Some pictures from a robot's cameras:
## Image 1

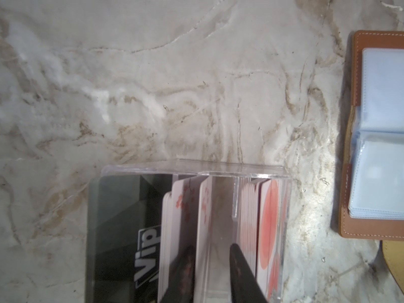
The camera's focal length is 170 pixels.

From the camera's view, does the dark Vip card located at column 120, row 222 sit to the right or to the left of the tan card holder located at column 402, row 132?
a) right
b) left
b) left
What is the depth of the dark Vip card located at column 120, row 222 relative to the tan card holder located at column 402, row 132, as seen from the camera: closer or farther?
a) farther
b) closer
b) closer
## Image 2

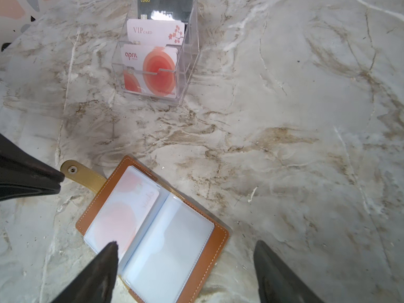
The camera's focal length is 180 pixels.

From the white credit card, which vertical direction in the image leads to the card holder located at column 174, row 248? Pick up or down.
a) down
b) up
a) down
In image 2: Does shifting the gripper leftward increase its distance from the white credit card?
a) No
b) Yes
a) No
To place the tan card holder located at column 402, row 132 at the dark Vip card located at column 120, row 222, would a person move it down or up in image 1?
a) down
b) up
a) down
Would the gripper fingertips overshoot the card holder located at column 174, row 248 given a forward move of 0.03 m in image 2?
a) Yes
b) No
b) No
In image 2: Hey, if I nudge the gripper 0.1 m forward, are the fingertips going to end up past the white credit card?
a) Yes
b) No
b) No
